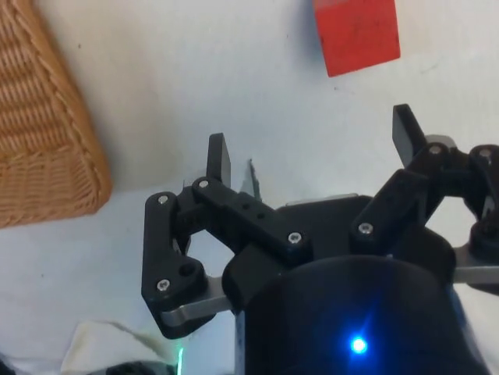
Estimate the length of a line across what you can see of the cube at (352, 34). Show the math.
Actual size ≈ 5.0 cm
Opposite edges: (320, 39), (398, 28)
Size in pixels = √((398 - 320)² + (39 - 28)²) = 79 px
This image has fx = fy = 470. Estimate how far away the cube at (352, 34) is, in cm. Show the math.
Depth = focal length · actual size / size in pixels = 470 · 5.0 / 79 = 29.7 cm
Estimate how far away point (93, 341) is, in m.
0.62
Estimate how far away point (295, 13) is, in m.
0.35
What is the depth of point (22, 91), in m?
0.38
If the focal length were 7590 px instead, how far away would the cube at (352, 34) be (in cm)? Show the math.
Depth = focal length · actual size / size in pixels = 7590 · 5.0 / 79 = 480.4 cm
